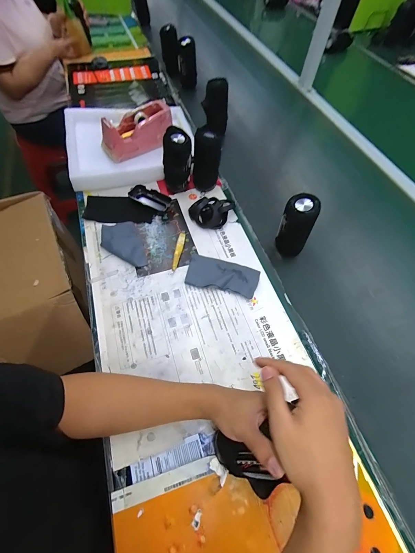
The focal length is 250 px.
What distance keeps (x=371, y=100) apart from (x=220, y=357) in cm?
174.1

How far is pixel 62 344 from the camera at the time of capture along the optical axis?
0.591 m

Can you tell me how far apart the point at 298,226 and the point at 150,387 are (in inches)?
16.41

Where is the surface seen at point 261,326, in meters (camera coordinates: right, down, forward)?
(0.108, 0.101, 0.499)

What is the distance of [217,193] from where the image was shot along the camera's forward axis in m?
0.681

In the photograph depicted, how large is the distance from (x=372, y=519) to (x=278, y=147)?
4.297ft

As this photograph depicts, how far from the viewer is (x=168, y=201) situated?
0.651 m

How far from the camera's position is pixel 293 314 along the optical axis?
513 millimetres

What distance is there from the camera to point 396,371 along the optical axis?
1.547 feet

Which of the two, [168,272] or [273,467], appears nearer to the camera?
[273,467]

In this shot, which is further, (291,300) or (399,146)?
(399,146)

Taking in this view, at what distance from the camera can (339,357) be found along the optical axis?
485 mm

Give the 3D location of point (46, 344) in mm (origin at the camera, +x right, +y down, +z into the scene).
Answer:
(-374, 159, 581)

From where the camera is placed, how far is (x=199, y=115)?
1062 millimetres

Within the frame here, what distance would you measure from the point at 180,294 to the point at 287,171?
951mm

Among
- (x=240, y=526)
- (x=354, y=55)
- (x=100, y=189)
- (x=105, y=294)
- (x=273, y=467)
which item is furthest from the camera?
(x=354, y=55)

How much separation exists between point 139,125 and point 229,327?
1.914 ft

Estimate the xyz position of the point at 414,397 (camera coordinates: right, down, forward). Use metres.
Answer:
(0.375, 0.219, 0.452)

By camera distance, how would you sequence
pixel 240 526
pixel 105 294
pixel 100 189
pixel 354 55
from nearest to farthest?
pixel 240 526 < pixel 105 294 < pixel 100 189 < pixel 354 55

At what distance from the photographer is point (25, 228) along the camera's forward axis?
0.709 metres

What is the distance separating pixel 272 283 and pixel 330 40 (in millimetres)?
1462

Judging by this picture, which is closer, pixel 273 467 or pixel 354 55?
pixel 273 467

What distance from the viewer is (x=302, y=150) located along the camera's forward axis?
1202 millimetres
